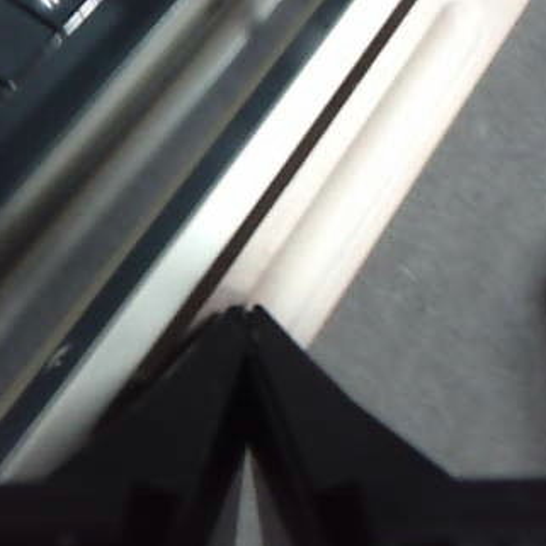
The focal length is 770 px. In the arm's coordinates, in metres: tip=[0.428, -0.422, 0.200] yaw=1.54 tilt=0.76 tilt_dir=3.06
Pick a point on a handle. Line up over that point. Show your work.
Handle: pixel (402, 125)
Going straight down, the gripper lands at: (226, 442)
Error right in the image ≈ 0.033 m
Error up in the image ≈ 0.052 m
Image right, in the arm's axes = (cos(yaw), sin(yaw)) = (cos(1.54), sin(1.54)) = (0.031, 1.000)
Image up, in the arm's axes = (-sin(yaw), cos(yaw)) = (-1.000, 0.031)
Move = error right × image right + error up × image up = 0.033 × (0.031, 1.000) + 0.052 × (-1.000, 0.031) = (-0.051, 0.035) m
New position = tip + move = (0.428, -0.422) + (-0.051, 0.035) = (0.377, -0.387) m
Distance to move = √((-0.051)² + 0.035²) = 0.062 m
Lined up to begin with (within 0.02 m)? 0.062 ≥ 0.02, so no
